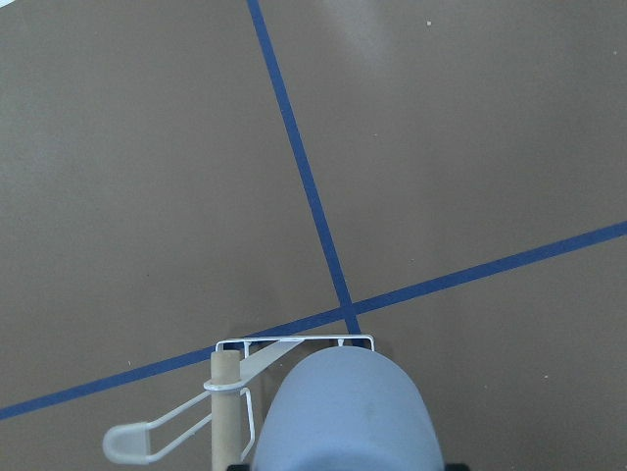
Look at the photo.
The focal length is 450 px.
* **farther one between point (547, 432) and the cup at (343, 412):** point (547, 432)
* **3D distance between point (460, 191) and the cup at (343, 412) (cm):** 26.5
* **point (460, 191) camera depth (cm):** 37.4
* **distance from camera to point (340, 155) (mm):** 394
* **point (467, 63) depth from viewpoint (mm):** 383
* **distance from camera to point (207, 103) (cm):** 42.0
